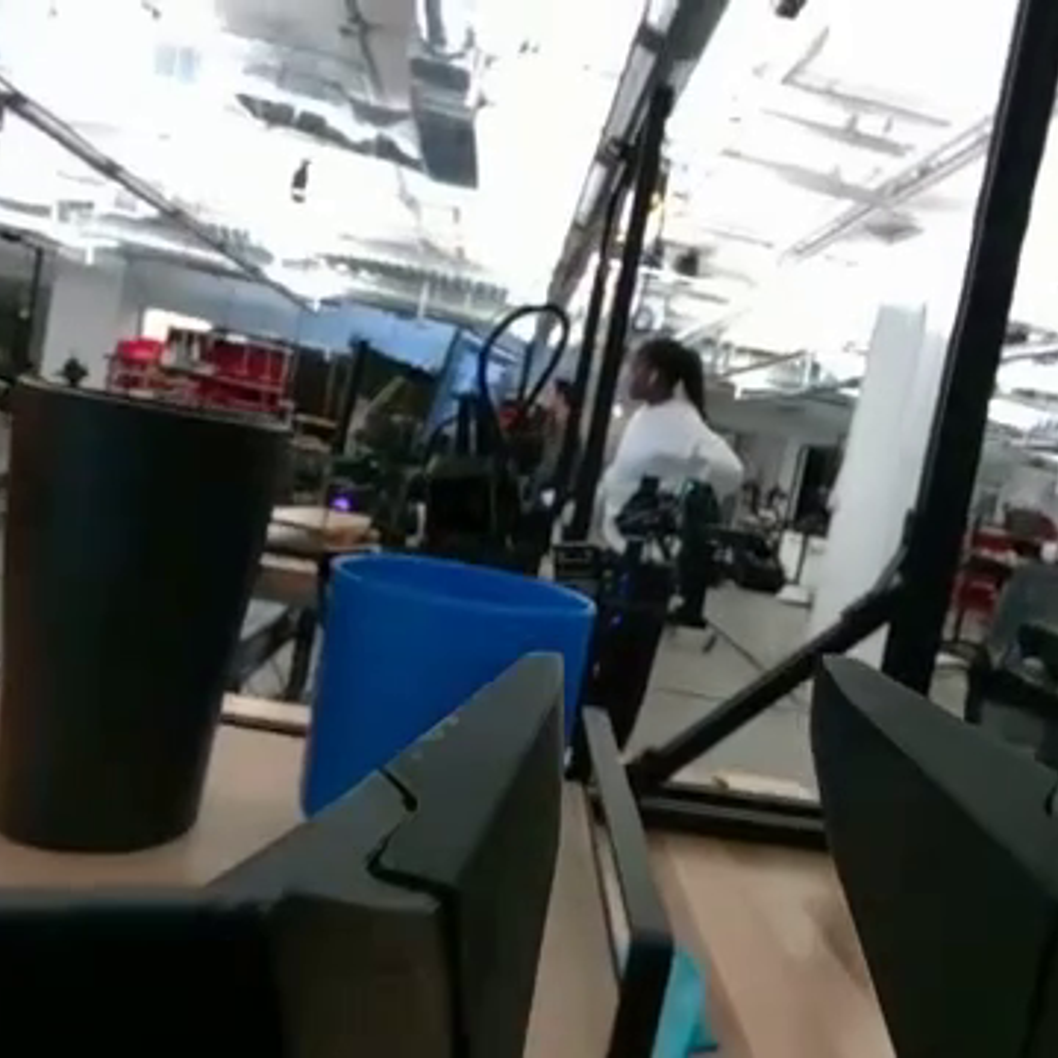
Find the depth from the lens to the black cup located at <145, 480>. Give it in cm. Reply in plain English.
Somewhere near 25.8 centimetres.
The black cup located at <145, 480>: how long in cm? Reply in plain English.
Around 13.1 centimetres long.
